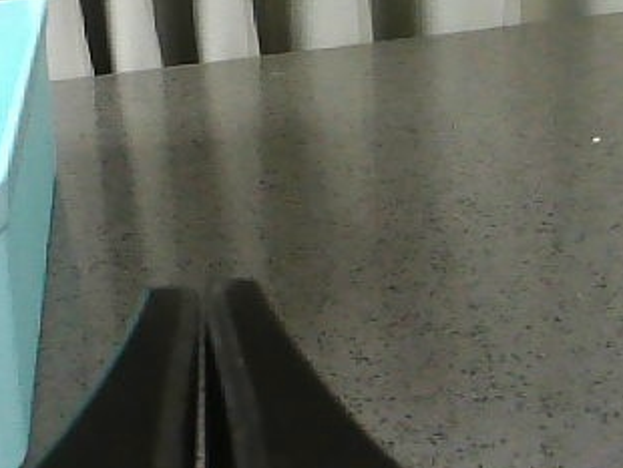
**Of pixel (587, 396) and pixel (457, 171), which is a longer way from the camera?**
Pixel (457, 171)

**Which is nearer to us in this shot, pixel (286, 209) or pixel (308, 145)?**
Pixel (286, 209)

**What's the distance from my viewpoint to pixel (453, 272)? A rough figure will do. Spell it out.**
Four hundred twenty-seven millimetres

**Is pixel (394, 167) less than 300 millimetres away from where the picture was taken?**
No

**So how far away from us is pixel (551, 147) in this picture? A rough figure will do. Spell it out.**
Five hundred fifty-one millimetres

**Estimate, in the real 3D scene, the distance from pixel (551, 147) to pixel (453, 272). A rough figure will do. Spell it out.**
One hundred fifty-six millimetres

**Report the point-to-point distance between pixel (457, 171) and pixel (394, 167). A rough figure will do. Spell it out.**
Thirty-three millimetres

